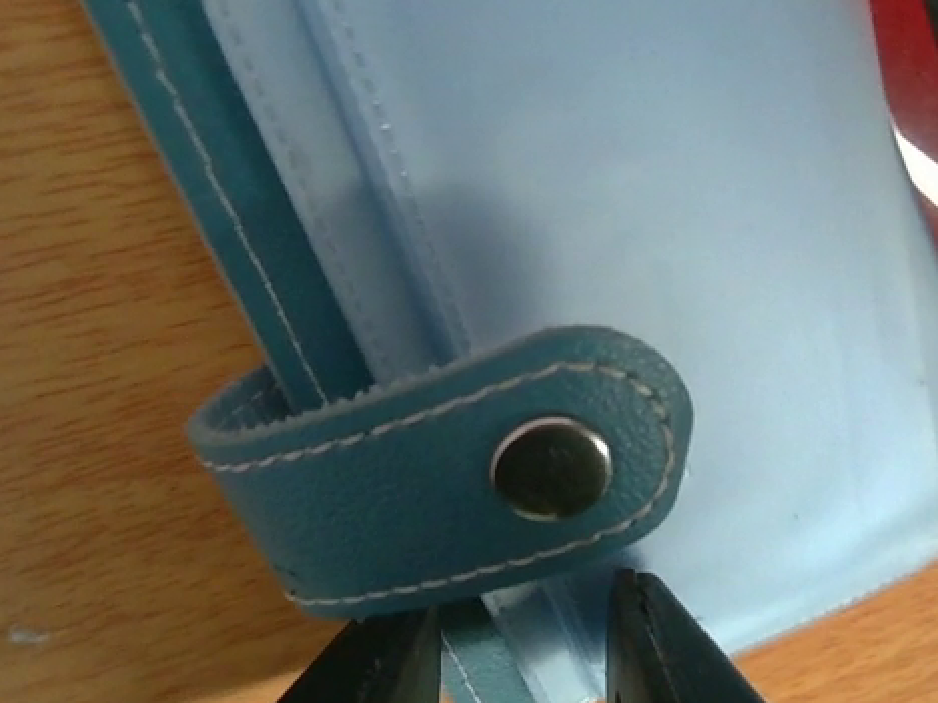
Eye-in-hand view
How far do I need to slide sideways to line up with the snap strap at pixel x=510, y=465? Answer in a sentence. The left-right offset of the snap strap with respect to the end effector is 0.1 centimeters left.
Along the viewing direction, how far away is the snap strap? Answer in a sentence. The snap strap appears at a camera distance of 6.2 centimeters.
